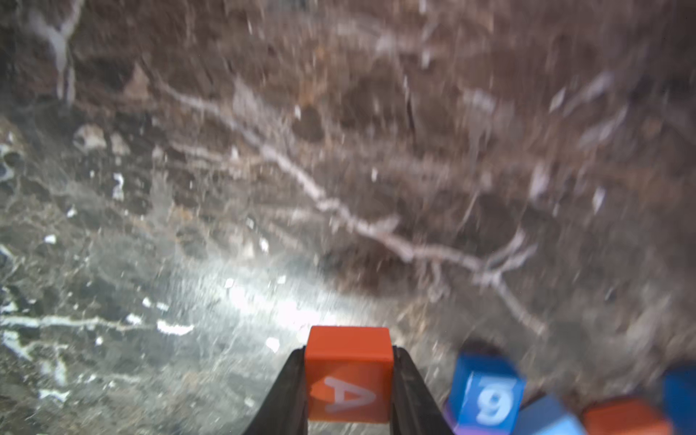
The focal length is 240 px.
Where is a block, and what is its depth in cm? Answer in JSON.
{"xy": [349, 355], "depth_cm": 8.0}
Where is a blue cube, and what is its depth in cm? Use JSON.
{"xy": [482, 406], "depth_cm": 12.7}
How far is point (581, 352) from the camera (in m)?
0.137
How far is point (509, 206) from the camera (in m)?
0.125
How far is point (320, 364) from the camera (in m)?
0.080
